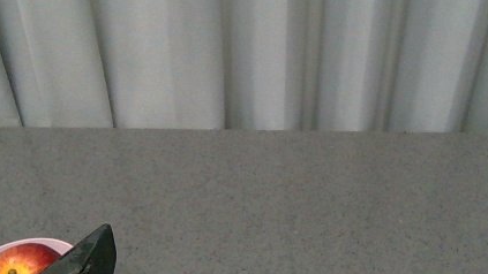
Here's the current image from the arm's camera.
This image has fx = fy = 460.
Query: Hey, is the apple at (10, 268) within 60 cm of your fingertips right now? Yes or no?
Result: yes
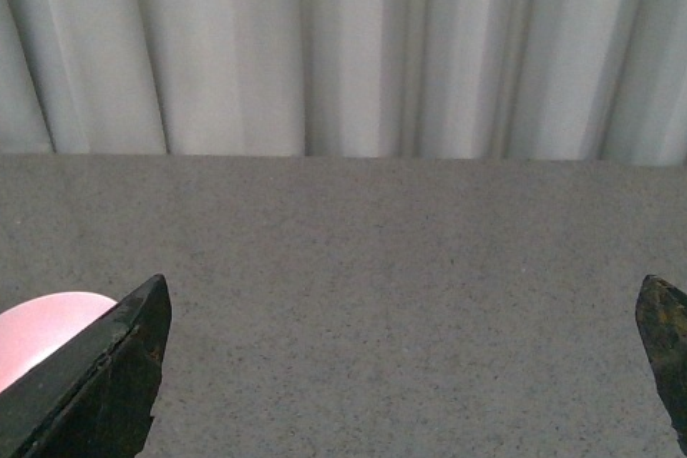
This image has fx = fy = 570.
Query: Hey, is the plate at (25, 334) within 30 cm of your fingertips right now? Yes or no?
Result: no
